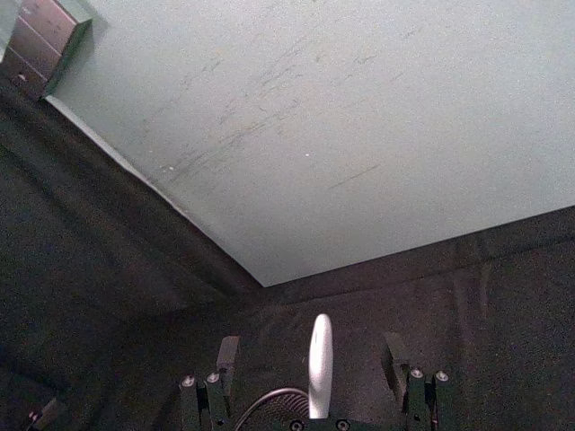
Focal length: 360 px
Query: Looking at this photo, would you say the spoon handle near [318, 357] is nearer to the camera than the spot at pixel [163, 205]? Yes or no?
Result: Yes.
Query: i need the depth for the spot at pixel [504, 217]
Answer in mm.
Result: Approximately 689mm.
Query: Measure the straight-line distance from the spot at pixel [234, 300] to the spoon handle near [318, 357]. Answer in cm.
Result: About 42.4cm, straight-line.
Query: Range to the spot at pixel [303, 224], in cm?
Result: Roughly 86.6cm.
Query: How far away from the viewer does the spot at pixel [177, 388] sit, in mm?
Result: 506mm, roughly.
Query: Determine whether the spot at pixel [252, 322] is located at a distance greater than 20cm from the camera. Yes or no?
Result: Yes.
